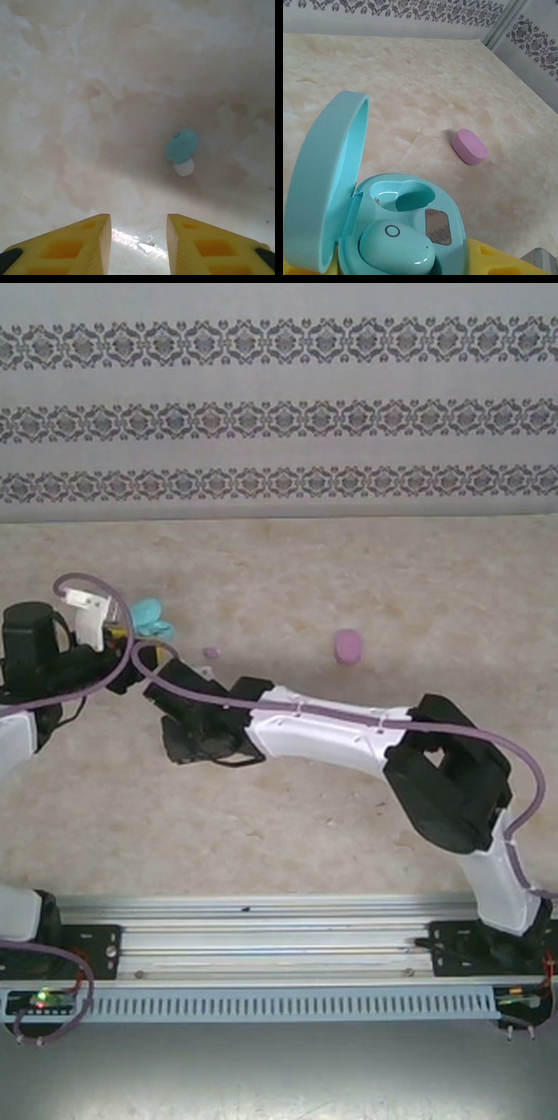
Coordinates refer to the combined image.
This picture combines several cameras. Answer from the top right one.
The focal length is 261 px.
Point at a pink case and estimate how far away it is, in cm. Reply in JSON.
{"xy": [469, 147], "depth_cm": 38.9}
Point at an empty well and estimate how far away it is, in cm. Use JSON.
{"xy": [405, 196], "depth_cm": 10.5}
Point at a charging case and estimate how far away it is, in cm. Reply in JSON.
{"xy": [327, 178], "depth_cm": 5.4}
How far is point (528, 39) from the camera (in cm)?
74.8
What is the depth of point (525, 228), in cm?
36.7
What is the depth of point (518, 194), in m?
0.408
